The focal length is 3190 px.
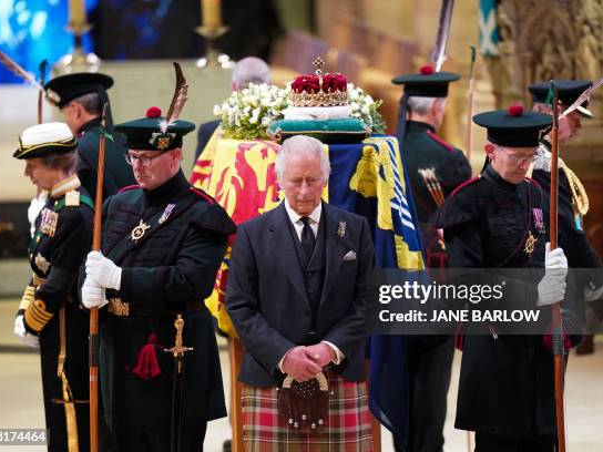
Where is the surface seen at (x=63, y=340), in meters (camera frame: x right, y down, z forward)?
(-1.03, 0.50, 13.79)

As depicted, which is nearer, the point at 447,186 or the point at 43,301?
the point at 43,301

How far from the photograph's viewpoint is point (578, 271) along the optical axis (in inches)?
535

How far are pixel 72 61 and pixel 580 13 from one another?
393 centimetres

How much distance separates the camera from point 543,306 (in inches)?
502

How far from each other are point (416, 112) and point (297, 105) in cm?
318

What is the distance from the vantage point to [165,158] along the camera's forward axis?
12.9 m

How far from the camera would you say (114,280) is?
12.4 metres

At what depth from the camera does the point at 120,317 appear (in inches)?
508

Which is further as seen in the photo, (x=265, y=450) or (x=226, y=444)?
(x=226, y=444)

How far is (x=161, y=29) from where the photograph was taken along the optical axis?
4531cm

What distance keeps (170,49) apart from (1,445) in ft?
93.1

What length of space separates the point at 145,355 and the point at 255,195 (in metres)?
1.67

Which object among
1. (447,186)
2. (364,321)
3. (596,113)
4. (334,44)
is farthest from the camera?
(334,44)

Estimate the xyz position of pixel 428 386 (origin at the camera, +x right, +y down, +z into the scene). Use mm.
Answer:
(619, 782, 15562)

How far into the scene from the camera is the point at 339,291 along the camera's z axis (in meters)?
11.8

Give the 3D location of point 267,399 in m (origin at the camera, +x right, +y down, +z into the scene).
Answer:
(-0.13, 0.64, 11.83)

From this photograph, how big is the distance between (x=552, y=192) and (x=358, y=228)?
0.77 m

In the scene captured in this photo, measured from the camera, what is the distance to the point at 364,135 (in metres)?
14.0

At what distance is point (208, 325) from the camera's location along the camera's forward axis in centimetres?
1309

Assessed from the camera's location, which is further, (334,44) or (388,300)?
(334,44)

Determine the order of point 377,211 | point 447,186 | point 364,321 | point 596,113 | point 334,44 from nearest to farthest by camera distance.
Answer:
point 364,321 → point 377,211 → point 447,186 → point 596,113 → point 334,44

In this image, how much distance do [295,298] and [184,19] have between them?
1327 inches
